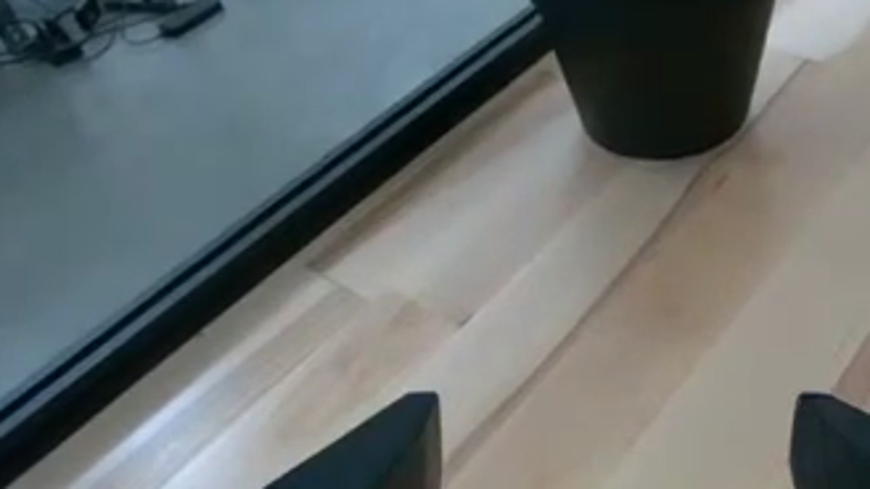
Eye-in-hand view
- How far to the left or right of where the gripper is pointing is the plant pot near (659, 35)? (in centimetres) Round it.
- Best guess: 3 cm to the right.
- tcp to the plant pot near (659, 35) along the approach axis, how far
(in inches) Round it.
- The plant pot near (659, 35): 10 in.
